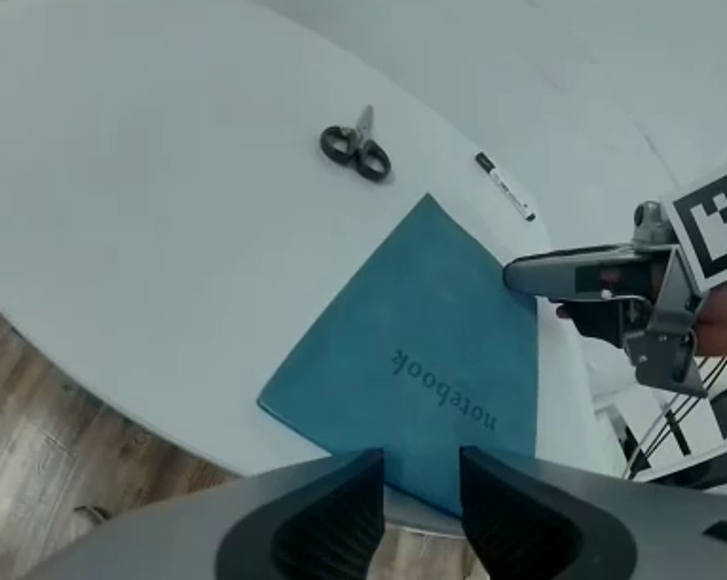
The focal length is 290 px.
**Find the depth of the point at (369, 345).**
140 mm.

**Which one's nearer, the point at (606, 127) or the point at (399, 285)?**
The point at (399, 285).

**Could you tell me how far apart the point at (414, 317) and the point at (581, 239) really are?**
870 mm.

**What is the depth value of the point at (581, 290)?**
164 mm.

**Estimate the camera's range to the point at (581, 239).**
721 mm.

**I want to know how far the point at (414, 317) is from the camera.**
154 mm.

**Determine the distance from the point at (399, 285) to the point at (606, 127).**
784 mm.

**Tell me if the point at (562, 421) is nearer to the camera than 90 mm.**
No.

